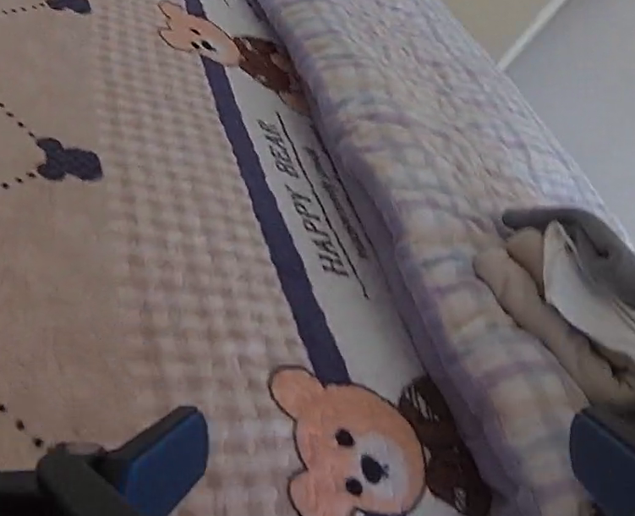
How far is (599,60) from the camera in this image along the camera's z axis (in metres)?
1.749

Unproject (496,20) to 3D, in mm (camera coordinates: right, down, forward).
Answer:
(580, -792, 1935)

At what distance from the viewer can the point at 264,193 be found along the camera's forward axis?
0.611 metres

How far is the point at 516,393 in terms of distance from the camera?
0.431m

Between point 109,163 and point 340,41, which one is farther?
point 340,41

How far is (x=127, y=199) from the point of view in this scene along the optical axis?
49.0 centimetres

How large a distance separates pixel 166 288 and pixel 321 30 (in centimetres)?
49.3

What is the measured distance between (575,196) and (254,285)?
0.625 metres

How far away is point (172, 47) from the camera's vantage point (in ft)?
2.350

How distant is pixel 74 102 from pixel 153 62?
0.499ft

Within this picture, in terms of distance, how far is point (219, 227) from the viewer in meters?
0.531

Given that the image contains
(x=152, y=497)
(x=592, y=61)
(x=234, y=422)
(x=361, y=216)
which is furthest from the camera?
(x=592, y=61)

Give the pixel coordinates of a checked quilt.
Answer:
(437, 93)

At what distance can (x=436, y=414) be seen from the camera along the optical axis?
49.8 centimetres

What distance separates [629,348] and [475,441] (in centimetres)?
14.5

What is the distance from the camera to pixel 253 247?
542 millimetres

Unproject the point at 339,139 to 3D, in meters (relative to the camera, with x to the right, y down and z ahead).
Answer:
(0.023, -0.128, 0.676)

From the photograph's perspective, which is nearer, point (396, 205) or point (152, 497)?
point (152, 497)
